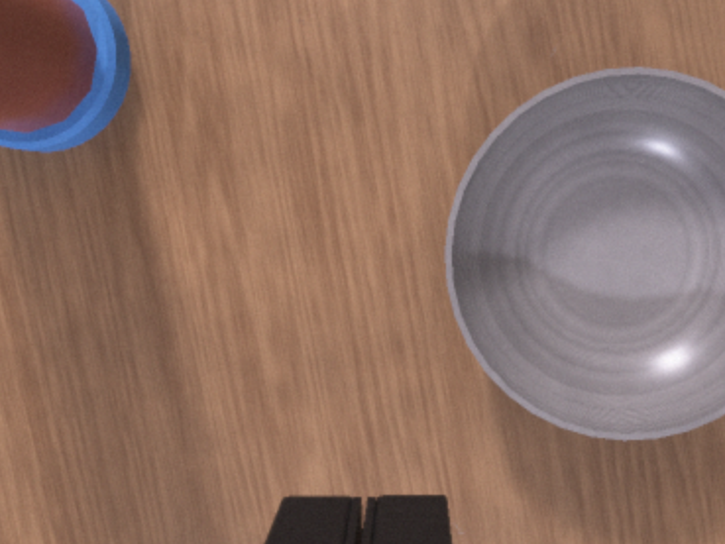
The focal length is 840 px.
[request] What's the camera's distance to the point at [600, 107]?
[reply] Around 38.3 cm.
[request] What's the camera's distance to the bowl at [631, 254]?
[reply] Around 40.4 cm.
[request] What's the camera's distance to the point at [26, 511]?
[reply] Around 46.0 cm.
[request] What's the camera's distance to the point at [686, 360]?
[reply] Around 39.3 cm.
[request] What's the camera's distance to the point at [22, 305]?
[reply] Around 45.3 cm.
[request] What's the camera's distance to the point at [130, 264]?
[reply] Around 44.3 cm.
